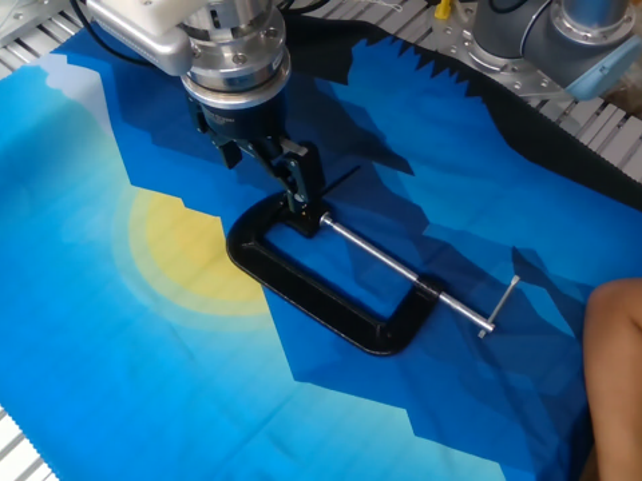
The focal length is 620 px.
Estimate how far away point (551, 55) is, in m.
0.884
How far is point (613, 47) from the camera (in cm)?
82.9
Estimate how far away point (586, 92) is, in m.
0.876
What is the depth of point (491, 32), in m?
0.957
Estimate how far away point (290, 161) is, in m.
0.533
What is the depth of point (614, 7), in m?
0.773
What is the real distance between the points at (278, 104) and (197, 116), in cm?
11.9
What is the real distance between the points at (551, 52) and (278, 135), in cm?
50.8
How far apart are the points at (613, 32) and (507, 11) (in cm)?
16.7
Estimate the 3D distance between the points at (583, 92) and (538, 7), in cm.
14.0
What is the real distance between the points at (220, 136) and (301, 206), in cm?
10.1
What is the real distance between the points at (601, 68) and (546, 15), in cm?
11.5
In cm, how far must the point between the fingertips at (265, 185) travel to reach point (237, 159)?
4.3
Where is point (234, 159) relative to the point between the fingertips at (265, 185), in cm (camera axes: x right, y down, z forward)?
-3.3, -2.7, 0.6
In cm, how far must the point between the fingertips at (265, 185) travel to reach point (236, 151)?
4.6
